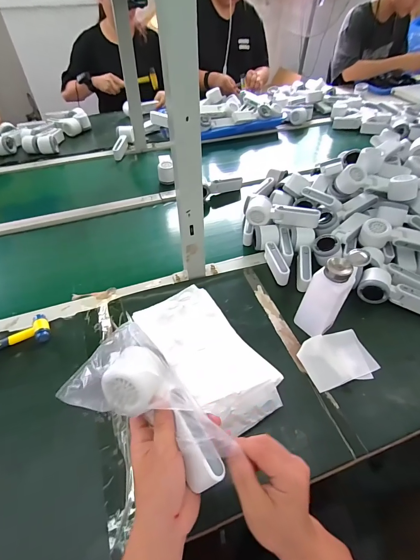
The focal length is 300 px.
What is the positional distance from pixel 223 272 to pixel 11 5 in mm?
2118

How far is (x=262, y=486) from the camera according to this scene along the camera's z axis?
0.998ft

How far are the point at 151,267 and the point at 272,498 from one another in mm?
519

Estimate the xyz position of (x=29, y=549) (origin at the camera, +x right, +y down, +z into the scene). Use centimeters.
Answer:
(-22.7, 33.9, 38.2)

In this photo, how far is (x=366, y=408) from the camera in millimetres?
498

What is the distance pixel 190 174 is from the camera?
485 mm

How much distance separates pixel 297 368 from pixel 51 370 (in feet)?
1.41

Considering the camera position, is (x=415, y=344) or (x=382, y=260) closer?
(x=415, y=344)

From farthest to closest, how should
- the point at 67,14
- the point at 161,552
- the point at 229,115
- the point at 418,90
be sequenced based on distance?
the point at 67,14 → the point at 418,90 → the point at 229,115 → the point at 161,552

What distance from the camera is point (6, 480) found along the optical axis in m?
0.42

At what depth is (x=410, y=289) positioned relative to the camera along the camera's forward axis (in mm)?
601

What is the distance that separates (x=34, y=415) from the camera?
0.46 metres

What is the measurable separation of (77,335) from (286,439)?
41.1 centimetres

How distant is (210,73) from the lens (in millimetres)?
1467

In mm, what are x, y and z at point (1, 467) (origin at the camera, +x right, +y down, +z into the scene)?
(-292, 263, 425)

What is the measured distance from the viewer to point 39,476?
42.1 cm

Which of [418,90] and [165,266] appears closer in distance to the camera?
[165,266]

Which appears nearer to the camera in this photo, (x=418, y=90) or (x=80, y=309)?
(x=80, y=309)

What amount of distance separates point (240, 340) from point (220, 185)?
1.732ft

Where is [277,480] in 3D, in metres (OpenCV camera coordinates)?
(0.066, 0.196, 0.297)

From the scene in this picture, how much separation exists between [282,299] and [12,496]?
0.53 meters

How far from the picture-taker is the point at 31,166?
103.8 cm

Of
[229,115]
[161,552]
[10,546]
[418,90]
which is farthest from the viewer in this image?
[418,90]
